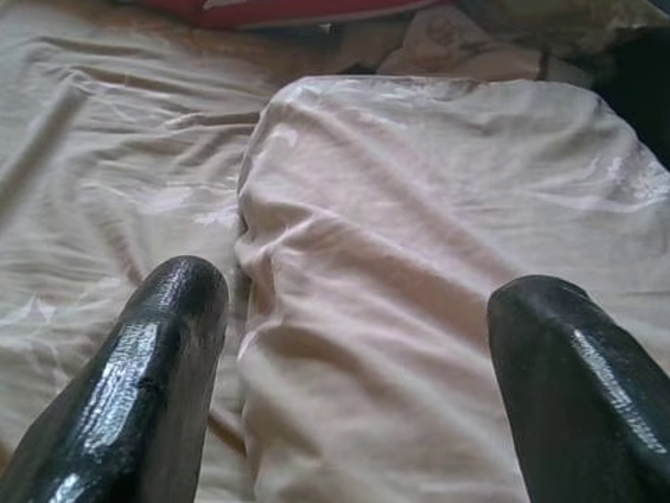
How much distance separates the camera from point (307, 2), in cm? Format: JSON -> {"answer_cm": 75.6}
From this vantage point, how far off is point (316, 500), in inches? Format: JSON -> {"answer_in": 10.0}
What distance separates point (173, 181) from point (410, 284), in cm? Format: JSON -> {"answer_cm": 32.6}
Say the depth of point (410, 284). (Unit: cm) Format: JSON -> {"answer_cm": 34.8}
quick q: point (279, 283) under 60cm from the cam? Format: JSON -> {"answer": true}
